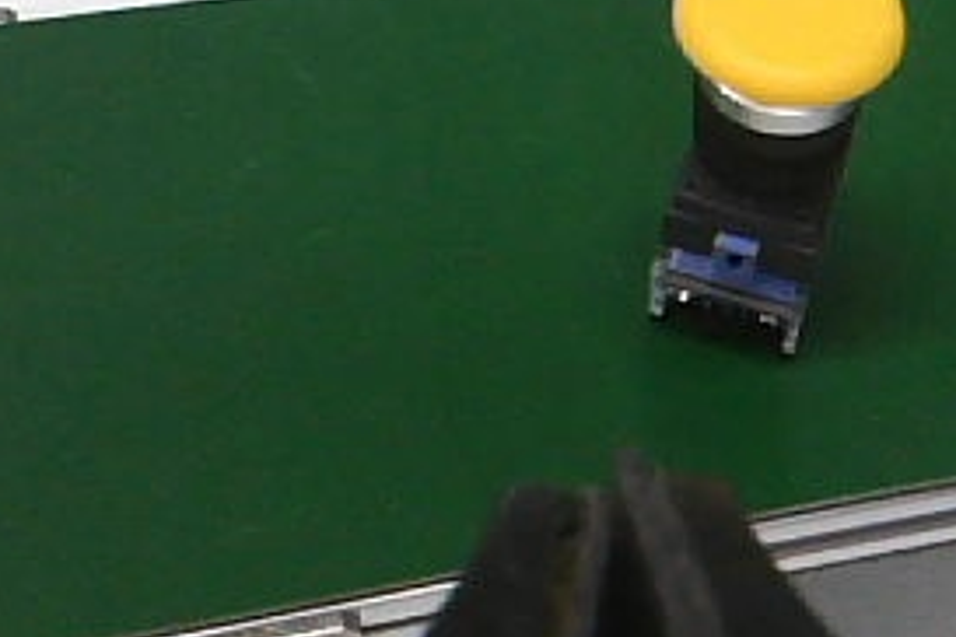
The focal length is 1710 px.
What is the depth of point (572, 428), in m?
0.31
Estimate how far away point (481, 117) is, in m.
0.36
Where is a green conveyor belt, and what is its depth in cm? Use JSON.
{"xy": [43, 334], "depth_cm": 32.2}
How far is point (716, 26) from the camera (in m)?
0.27
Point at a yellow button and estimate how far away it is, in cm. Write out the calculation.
Pixel: (789, 19)
Edges: (674, 19), (901, 19)
Size in pixels = 901 - 674 = 227 px
Actual size ≈ 3.6 cm
Distance from the camera = focal length * actual size / size in pixels = 1710 * 3.6 / 227 = 27.1 cm
